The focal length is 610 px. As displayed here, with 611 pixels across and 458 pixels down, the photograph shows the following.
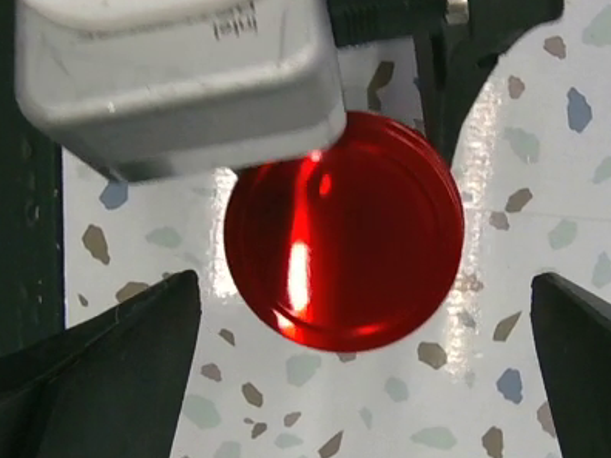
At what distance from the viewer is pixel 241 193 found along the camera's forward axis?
157 mm

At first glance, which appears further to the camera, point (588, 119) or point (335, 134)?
point (588, 119)

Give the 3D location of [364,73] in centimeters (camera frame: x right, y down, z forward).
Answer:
(2.6, -6.9, 26.6)

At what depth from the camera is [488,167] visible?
0.269m

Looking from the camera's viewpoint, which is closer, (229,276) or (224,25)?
(224,25)

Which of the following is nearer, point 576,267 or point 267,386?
point 576,267

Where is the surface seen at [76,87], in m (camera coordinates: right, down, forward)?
(-0.028, -0.018, 0.078)

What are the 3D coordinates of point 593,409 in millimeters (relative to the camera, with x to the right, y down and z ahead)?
(51, 32, 104)

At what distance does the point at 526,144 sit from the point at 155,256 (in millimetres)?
180

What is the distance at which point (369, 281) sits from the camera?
15.9 centimetres

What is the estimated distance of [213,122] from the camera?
0.272 feet

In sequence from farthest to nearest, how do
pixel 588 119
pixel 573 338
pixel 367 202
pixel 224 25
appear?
pixel 588 119 → pixel 367 202 → pixel 573 338 → pixel 224 25

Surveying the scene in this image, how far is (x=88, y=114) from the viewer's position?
78 mm

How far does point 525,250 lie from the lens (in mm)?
275

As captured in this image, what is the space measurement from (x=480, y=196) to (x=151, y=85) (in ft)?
0.719

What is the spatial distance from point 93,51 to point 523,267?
240 millimetres

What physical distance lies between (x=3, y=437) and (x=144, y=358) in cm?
4.2

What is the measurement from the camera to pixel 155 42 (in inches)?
3.03

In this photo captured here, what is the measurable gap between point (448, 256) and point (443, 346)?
0.475 feet

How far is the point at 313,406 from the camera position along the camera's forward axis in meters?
0.303

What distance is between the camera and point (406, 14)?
3.13 inches

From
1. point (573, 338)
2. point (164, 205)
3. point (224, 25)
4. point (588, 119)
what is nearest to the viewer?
point (224, 25)

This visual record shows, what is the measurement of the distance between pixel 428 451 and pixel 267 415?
82 millimetres
